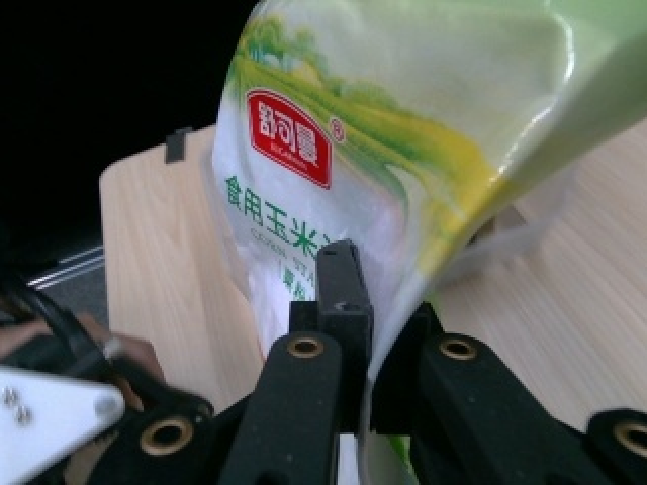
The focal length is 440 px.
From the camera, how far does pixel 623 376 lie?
0.901ft

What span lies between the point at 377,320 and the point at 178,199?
0.386m

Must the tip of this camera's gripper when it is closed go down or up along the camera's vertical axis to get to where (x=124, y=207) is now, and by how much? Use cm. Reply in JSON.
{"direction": "up", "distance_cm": 4.2}

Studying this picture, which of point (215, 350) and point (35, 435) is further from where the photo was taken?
point (215, 350)

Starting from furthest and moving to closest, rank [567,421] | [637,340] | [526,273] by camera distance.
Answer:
1. [526,273]
2. [637,340]
3. [567,421]

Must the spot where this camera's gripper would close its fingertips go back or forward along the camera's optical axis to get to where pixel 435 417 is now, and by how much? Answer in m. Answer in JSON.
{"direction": "back", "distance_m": 0.046}

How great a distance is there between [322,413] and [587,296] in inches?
12.29

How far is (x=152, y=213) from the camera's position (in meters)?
0.424

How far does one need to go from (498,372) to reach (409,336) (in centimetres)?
1.7

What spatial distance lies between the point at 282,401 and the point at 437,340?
0.095 feet

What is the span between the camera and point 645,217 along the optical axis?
0.339 metres

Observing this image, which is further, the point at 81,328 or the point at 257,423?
the point at 81,328

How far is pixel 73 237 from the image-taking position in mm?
1127

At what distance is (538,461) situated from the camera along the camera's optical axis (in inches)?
1.93

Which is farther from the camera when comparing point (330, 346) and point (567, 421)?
point (567, 421)

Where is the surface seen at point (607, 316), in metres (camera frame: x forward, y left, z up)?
(0.298, -0.190, -0.050)

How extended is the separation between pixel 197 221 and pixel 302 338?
1.167 ft

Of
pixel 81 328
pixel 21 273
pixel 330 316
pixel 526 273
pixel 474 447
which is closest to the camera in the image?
pixel 474 447

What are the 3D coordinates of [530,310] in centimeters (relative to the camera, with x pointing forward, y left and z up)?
(30.9, -14.4, -4.7)

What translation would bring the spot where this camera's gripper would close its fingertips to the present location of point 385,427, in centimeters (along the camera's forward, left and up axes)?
(-3.1, -0.6, -2.8)

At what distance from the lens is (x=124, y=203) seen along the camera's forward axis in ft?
1.436

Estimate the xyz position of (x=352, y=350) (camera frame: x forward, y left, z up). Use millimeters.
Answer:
(78, -5, -19)

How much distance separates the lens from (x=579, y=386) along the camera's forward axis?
0.903ft

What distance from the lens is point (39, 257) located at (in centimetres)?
113.8

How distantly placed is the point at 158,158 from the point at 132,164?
30mm

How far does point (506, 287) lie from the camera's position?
0.322 metres

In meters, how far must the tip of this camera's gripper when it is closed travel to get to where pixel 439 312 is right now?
0.225
